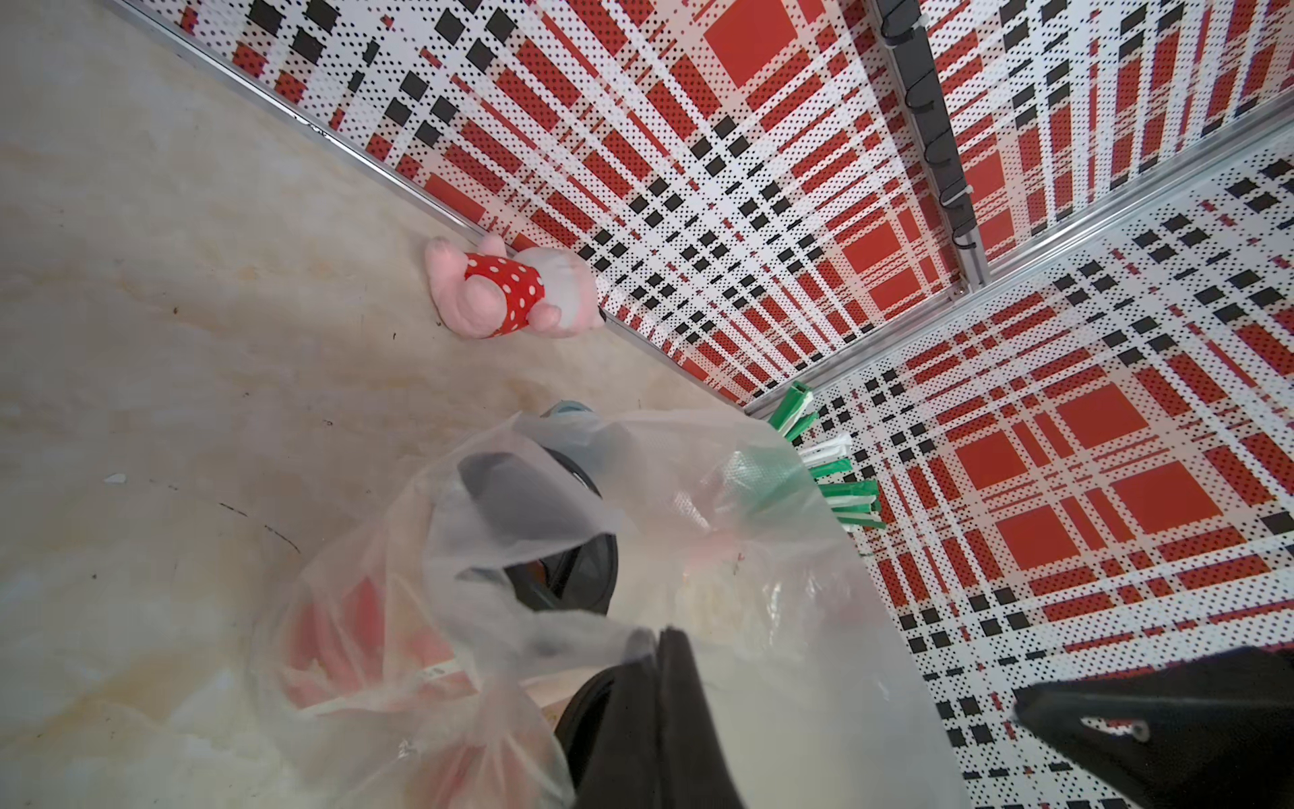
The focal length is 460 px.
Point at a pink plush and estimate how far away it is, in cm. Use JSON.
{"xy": [496, 293], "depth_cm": 38.4}
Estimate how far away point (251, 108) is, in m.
0.37
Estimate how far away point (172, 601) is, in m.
0.22
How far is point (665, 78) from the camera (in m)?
0.47
